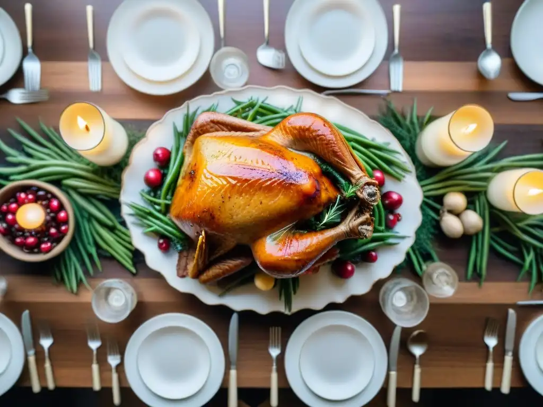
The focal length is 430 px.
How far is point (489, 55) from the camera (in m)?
1.53
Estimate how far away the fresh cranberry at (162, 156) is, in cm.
138.9
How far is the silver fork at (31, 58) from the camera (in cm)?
152.0
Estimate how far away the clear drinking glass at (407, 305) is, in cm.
145.6
